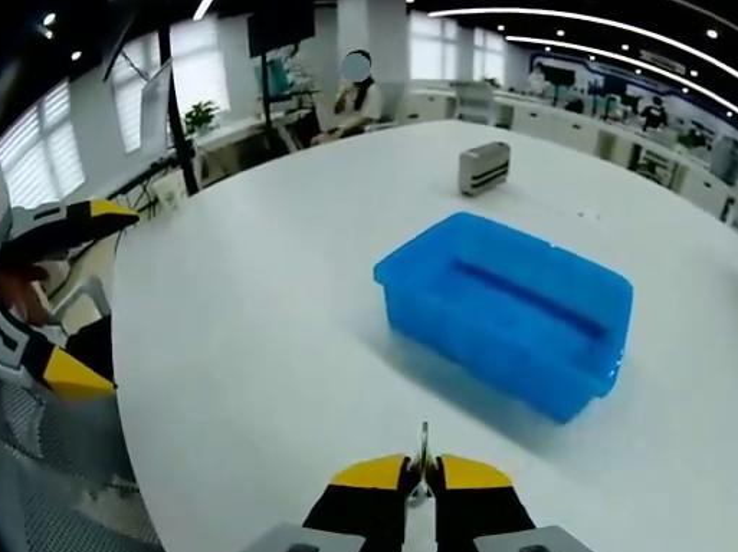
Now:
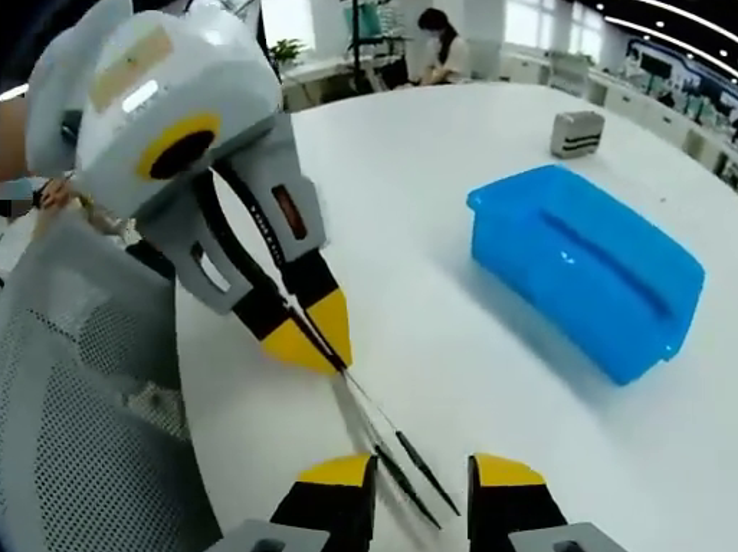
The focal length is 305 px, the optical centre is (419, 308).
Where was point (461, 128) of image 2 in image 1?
[368, 182]
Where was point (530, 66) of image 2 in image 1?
[436, 100]
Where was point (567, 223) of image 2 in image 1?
[482, 268]
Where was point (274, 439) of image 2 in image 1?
[235, 538]
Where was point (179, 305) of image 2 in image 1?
[120, 404]
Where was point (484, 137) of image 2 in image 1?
[392, 188]
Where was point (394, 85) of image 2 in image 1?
[308, 138]
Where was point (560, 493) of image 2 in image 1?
hidden
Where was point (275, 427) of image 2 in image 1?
[233, 527]
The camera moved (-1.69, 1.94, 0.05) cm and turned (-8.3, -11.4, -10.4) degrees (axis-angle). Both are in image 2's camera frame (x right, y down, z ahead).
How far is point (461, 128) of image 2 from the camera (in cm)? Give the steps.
Match in image 1: (368, 182)
Lens distortion: too large to triangulate
Estimated depth ≈ 43.0 cm
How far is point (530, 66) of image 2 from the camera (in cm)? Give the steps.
Match in image 1: (436, 100)
Lens distortion: too large to triangulate
Estimated depth ≈ 216.7 cm
